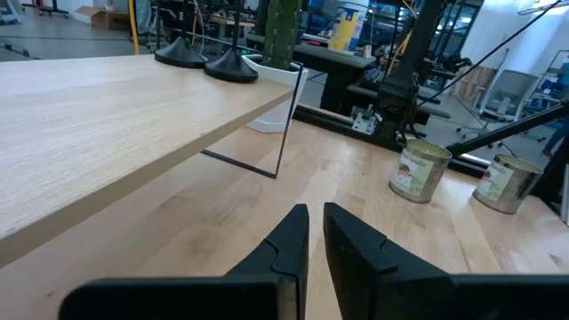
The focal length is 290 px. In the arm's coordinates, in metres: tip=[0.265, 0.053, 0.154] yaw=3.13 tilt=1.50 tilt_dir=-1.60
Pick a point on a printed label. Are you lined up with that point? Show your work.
Printed label: at (410, 177)
Going straight down, the gripper lands: below the picture
Error right in the picture ~ 0.226 m
Error up in the picture ~ 0.338 m
Picture right, in the arm's axes = (cos(yaw), sin(yaw)) = (cos(3.13), sin(3.13)) = (-1.000, 0.012)
Picture up, in the arm's axes = (-sin(yaw), cos(yaw)) = (-0.012, -1.000)
Move = error right * picture right + error up * picture up = 0.226 * (-1.000, 0.012) + 0.338 * (-0.012, -1.000) = (-0.230, -0.335) m
Target = tip + move = (0.265, 0.053) + (-0.230, -0.335) = (0.035, -0.282) m
Length of the move = sqrt((-0.230)**2 + (-0.335)**2) = 0.406 m
Lined up (within 0.02 m)? 0.406 >= 0.02, so no
